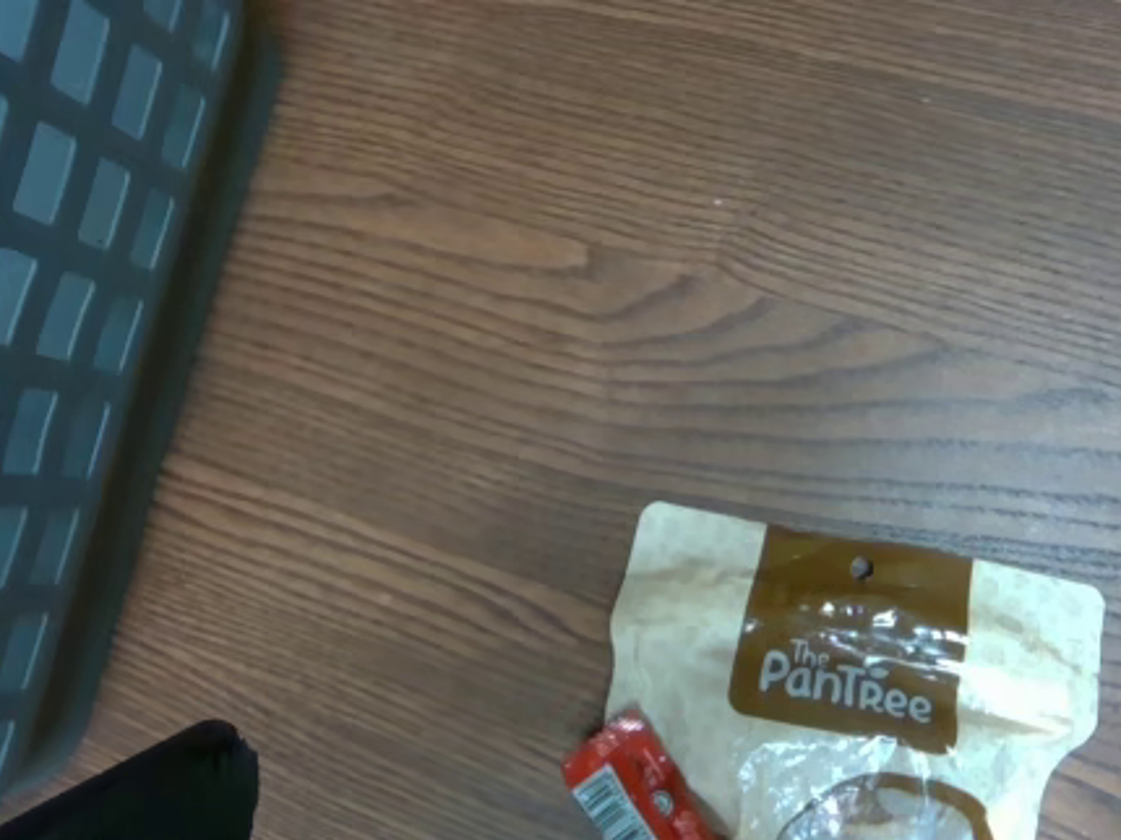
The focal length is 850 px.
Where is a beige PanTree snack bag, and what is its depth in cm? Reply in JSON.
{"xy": [856, 676], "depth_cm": 27.7}
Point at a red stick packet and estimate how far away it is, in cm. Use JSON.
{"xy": [624, 778], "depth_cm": 27.8}
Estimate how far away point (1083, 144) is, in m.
0.29
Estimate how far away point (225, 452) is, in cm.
32.8
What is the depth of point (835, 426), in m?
0.29
